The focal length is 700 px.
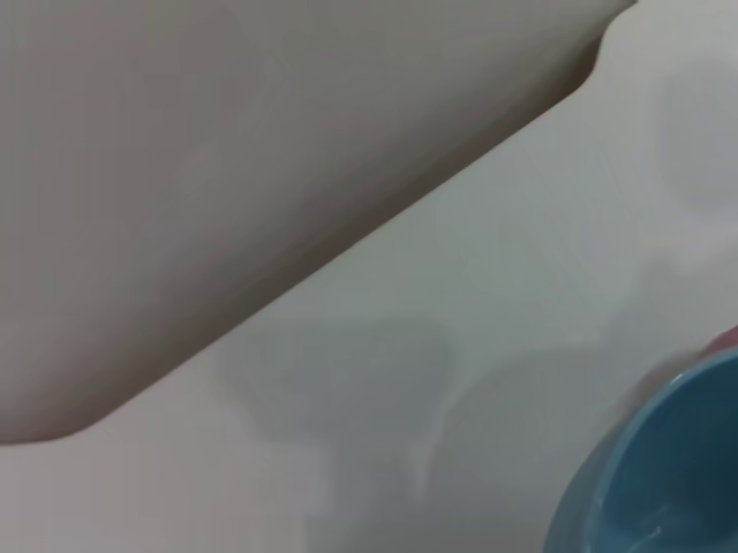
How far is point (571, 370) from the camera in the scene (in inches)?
12.22

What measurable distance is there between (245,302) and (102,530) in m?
0.130

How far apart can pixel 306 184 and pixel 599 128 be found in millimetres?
160

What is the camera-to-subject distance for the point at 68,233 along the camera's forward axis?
0.262m

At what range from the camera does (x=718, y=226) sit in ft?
1.117

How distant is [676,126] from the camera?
37.1 centimetres

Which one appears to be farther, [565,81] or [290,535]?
[565,81]

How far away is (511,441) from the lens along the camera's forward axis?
29.7 centimetres

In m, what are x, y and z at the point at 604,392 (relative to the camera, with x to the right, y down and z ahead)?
(0.105, 0.049, 0.305)

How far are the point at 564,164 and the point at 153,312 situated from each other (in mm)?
218

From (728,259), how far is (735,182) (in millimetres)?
46

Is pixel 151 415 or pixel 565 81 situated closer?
pixel 151 415

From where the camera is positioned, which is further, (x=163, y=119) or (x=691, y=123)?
(x=691, y=123)

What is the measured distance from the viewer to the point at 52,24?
0.664 feet

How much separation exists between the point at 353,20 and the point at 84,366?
7.65 inches

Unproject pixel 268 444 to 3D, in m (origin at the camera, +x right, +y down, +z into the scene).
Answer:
(-0.040, 0.071, 0.303)

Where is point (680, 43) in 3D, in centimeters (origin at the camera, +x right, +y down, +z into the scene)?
(17.9, -13.3, 39.8)

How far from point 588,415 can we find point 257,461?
0.466 ft

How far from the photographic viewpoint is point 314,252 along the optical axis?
38.4 centimetres

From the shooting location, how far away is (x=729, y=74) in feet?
1.264

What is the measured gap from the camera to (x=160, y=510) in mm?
293
